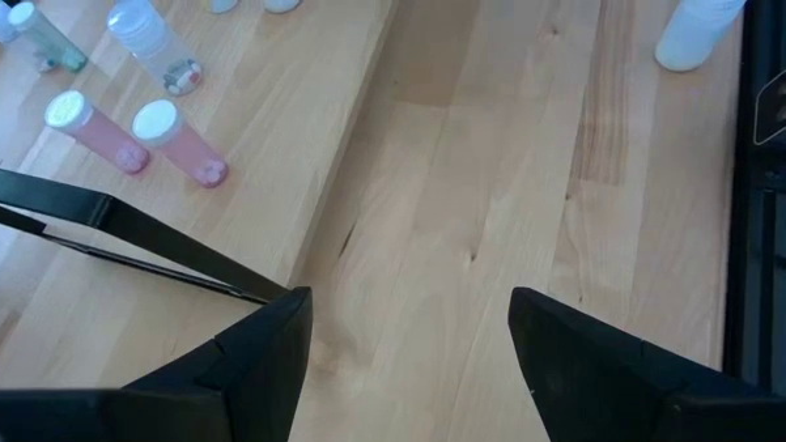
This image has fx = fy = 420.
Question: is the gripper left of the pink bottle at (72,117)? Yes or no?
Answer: no

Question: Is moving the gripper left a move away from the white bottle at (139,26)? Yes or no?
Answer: no

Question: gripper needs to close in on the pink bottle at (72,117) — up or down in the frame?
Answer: up

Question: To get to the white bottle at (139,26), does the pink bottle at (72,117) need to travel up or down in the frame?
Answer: up

